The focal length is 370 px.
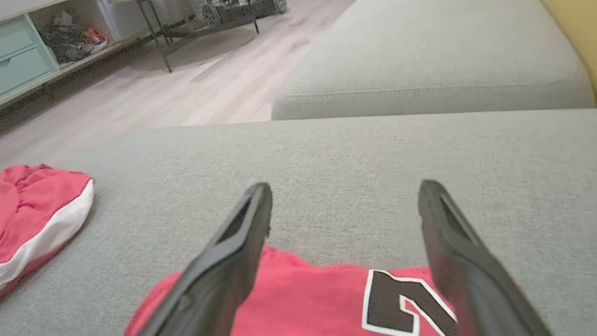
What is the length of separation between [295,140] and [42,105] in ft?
7.461

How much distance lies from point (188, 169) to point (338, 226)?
214 mm

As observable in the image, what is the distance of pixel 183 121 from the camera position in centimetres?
151.2

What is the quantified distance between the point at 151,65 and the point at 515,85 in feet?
7.361

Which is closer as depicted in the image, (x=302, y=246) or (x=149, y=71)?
(x=302, y=246)

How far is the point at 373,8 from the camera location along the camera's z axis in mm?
912

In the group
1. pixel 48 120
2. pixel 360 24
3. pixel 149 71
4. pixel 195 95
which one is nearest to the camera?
pixel 360 24

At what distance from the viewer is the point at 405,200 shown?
0.988ft

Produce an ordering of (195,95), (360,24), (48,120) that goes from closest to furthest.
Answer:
(360,24) < (195,95) < (48,120)

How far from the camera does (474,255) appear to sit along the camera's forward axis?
0.075 meters

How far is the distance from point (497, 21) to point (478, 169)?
1.640 feet

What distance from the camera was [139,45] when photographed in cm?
287.9

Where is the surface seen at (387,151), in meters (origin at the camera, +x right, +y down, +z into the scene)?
(0.090, -0.016, 0.367)

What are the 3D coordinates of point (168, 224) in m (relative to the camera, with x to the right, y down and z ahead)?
(-0.117, 0.051, 0.358)

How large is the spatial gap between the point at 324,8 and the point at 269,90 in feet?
4.547

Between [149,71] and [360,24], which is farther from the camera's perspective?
[149,71]

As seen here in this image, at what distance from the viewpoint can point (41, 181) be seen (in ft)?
1.497

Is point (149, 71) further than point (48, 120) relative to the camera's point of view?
Yes

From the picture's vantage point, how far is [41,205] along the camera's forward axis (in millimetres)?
412

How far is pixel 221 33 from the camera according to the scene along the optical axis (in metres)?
2.683

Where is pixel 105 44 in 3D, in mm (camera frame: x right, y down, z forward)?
(-1177, -757, 2318)

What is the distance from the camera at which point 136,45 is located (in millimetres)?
2869

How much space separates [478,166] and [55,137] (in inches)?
73.28
